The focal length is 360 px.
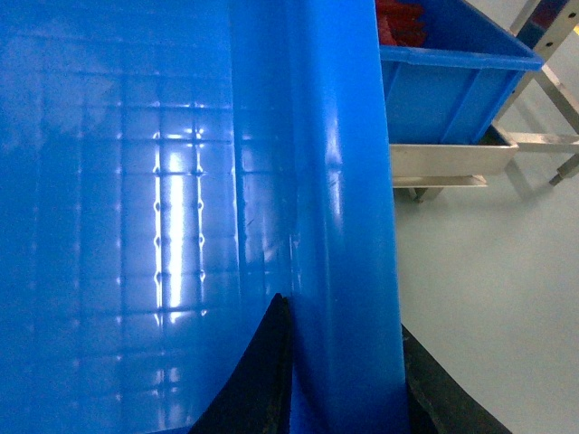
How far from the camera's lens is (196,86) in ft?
0.757

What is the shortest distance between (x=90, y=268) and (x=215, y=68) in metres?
0.145

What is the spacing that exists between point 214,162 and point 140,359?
0.120 meters

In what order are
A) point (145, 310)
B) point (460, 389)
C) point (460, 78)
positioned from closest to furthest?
point (460, 389)
point (145, 310)
point (460, 78)

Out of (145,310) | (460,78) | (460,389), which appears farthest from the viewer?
(460,78)

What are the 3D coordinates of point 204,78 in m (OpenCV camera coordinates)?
(-0.059, -0.095, 0.233)

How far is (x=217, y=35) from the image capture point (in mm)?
244

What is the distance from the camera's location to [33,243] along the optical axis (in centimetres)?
20.8

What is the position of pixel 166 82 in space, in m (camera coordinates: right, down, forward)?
(-0.083, -0.090, 0.229)

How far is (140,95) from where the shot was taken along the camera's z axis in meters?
0.225

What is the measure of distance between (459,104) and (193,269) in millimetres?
557

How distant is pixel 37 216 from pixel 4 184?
2.3 centimetres

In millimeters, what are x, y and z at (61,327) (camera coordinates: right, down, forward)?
(-127, 56, 196)

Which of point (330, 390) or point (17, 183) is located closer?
point (330, 390)

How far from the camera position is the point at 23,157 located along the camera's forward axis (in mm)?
211

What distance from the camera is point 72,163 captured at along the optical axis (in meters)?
0.205

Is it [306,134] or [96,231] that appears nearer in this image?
[306,134]

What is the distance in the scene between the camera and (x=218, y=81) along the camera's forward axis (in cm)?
23.4

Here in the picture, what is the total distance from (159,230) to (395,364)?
171mm

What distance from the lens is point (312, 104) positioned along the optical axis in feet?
0.245

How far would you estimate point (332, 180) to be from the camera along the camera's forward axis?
7.1 cm

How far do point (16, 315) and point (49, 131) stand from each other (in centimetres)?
10.5

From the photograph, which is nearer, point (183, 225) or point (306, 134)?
point (306, 134)
